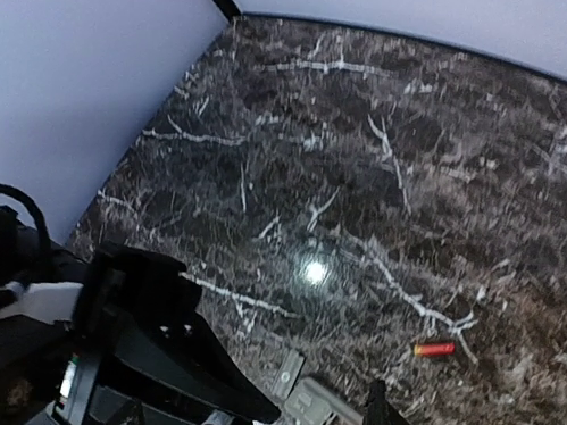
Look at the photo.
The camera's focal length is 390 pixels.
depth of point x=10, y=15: 20.6 in
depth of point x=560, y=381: 12.3 in
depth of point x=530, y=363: 13.2 in
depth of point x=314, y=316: 18.2 in
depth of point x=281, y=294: 19.4 in
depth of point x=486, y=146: 18.0 in
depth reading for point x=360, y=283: 18.0 in
